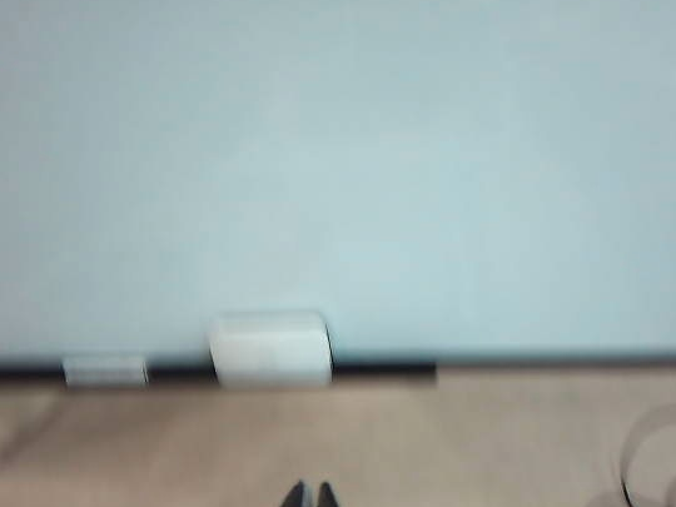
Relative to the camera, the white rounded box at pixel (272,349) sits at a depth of 59.5 cm.
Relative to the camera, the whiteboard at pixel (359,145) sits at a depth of 52.3 cm.
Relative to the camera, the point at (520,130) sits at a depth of 48.7 cm.
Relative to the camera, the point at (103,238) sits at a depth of 62.3 cm.
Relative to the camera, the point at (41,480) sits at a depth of 162.0 cm.
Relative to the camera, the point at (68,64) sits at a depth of 55.6 cm.
